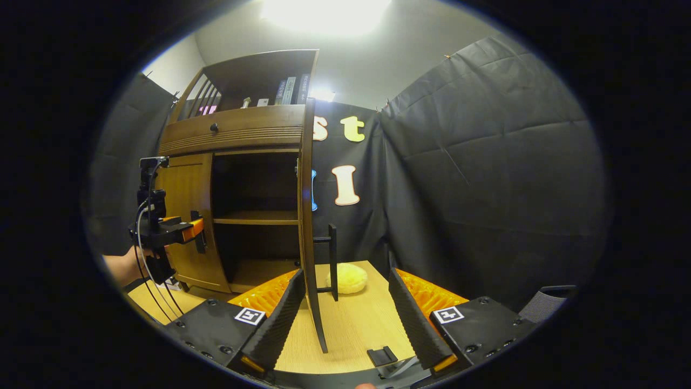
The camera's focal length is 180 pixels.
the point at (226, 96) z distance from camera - 678 mm
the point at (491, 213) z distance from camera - 494 mm
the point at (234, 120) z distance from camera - 399 mm
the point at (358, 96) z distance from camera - 1483 mm
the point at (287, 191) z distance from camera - 857 mm
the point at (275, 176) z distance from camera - 834 mm
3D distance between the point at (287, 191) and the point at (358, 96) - 1353 mm
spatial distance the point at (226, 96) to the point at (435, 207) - 1392 mm
